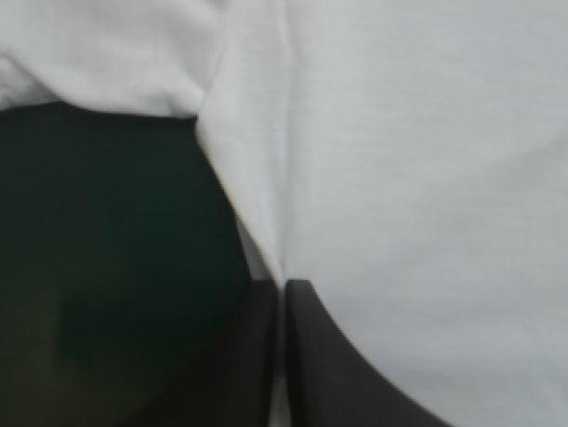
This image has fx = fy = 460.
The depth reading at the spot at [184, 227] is 124 mm.
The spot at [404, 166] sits 142 mm from the camera.
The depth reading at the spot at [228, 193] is 127 mm.
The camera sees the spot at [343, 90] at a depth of 140 mm.
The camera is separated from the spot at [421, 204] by 140 mm.
